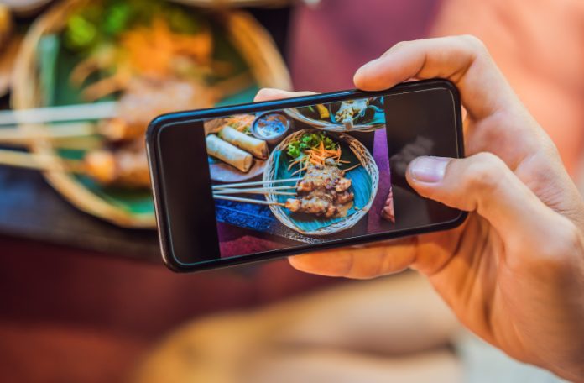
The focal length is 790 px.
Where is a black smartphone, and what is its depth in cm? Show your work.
Position in the image: (299, 172)
Endpoints: (156, 202), (461, 139)
Apparent span = sqrt((461 - 156)**2 + (202 - 139)**2) = 311 px
Real span ~ 14.6 cm
Depth = focal length * real span / apparent span = 790 * 14.6 / 311 = 37.1 cm
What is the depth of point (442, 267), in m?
0.427
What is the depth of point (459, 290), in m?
0.425
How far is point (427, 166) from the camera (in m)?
0.370
